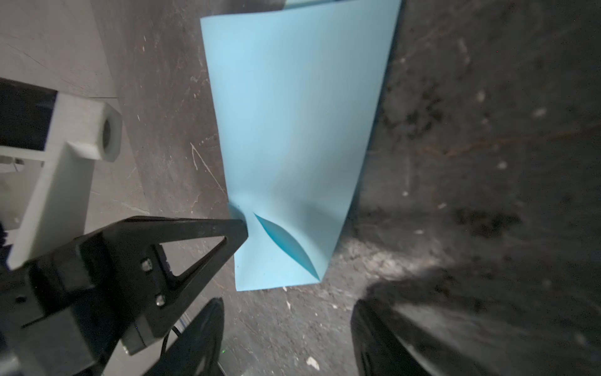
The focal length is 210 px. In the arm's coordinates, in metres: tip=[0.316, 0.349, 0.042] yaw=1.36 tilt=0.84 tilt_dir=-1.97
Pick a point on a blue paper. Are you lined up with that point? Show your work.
Blue paper: pixel (297, 64)
Going straight down, the gripper lands at: (323, 277)
Error right in the picture ≈ -0.016 m
Error up in the picture ≈ 0.096 m
Picture right, in the arm's axes = (cos(yaw), sin(yaw)) = (cos(1.36), sin(1.36)) = (0.209, 0.978)
Picture up, in the arm's axes = (-sin(yaw), cos(yaw)) = (-0.978, 0.209)
Move = error right · picture right + error up · picture up = -0.016 · (0.209, 0.978) + 0.096 · (-0.978, 0.209) = (-0.097, 0.004) m
New position = tip + move = (0.316, 0.349) + (-0.097, 0.004) = (0.219, 0.353) m
Distance to move = √((-0.097)² + 0.004²) = 0.097 m
Lined up (within 0.02 m)? 0.097 ≥ 0.02, so no
